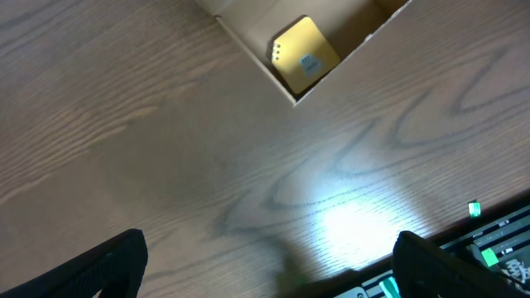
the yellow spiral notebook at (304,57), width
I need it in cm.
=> 8 centimetres
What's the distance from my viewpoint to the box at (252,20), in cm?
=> 39 centimetres
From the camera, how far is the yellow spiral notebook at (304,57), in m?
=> 0.38 metres
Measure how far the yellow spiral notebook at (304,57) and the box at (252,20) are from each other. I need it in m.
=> 0.09 metres
